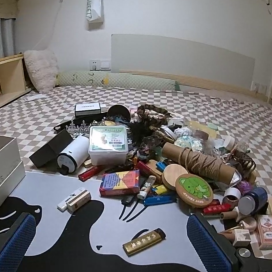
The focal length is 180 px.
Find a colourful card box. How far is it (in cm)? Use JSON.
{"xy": [120, 184], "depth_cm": 39.3}
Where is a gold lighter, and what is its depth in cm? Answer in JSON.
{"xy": [144, 241], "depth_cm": 29.3}
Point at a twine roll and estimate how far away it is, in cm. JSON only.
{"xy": [197, 161], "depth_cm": 40.1}
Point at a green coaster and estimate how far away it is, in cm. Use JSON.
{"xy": [195, 190], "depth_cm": 36.5}
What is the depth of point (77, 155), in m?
0.47
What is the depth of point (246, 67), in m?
0.98
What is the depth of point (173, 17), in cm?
91.4
